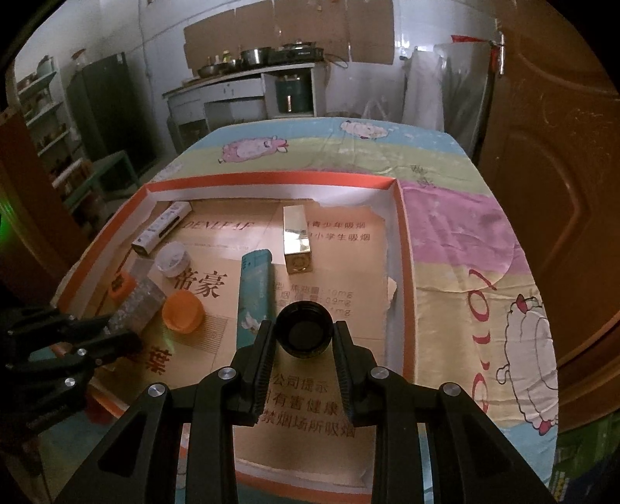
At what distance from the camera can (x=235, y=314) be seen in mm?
156

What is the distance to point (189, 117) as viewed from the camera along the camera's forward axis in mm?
1464

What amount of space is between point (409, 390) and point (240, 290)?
0.123 m

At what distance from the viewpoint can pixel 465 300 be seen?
0.488 ft

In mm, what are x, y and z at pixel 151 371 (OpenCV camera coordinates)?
(-109, 75, 131)

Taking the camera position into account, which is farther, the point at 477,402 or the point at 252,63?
the point at 252,63

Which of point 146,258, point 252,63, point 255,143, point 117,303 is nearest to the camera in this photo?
point 117,303

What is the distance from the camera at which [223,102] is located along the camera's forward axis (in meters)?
1.499

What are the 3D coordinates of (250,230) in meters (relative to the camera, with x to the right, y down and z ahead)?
(-0.050, -0.032, 0.210)

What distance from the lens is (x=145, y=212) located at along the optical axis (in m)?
0.256

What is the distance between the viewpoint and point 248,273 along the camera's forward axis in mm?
161

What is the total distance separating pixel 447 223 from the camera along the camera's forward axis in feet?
0.667

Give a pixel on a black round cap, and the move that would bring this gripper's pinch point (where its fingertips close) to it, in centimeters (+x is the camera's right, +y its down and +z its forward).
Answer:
[305, 333], offset (-0.1, 0.0, -0.4)

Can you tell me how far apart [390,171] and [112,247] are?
34.9cm

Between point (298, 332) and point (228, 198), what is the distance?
186 millimetres

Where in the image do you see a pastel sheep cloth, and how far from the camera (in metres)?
[464,217], 0.207 metres

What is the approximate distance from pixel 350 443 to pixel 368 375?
0.199 ft

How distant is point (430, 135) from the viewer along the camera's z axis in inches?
14.49

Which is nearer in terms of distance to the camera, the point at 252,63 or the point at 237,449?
the point at 237,449
